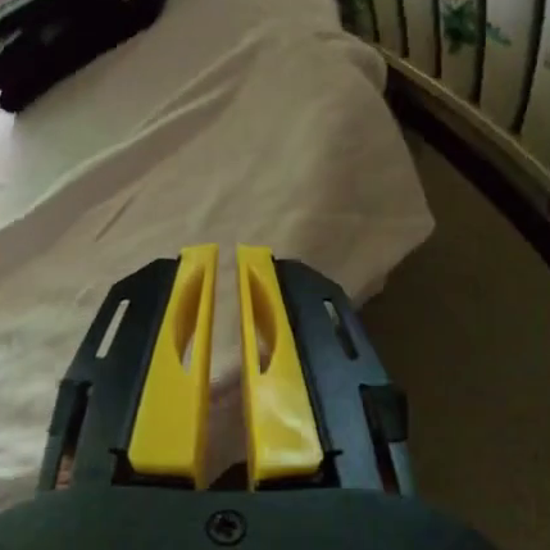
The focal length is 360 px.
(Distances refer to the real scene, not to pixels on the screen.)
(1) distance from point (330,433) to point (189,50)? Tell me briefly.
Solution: approx 55 cm
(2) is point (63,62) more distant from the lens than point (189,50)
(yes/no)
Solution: Yes
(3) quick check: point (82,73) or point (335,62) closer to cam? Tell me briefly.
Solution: That's point (335,62).
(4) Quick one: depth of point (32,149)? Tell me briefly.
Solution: Depth: 51 cm.
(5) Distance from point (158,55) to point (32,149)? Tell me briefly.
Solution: About 28 cm, straight-line.
